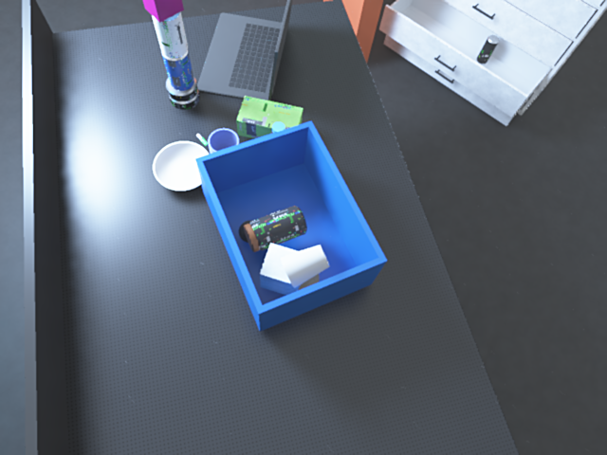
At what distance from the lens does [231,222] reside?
1.21 meters

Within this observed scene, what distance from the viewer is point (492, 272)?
6.379 ft

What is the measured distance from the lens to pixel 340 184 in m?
1.08

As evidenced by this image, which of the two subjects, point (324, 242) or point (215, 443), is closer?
point (215, 443)

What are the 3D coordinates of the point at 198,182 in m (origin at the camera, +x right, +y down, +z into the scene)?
(-0.279, -0.120, 1.235)

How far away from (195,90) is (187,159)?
0.670 feet

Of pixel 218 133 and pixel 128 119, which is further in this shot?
pixel 128 119

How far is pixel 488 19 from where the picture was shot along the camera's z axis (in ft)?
6.77

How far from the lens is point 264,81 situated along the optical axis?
1.40m

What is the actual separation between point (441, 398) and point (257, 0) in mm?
2249

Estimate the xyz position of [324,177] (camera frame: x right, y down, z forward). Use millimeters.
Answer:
(54, -125, 1169)

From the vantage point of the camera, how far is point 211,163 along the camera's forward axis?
3.631ft

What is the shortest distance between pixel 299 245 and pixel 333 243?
0.09 m

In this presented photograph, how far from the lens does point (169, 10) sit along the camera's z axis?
105.5 centimetres

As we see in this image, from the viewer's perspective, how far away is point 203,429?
3.286ft

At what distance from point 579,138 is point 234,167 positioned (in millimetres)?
1904

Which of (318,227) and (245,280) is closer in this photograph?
(245,280)
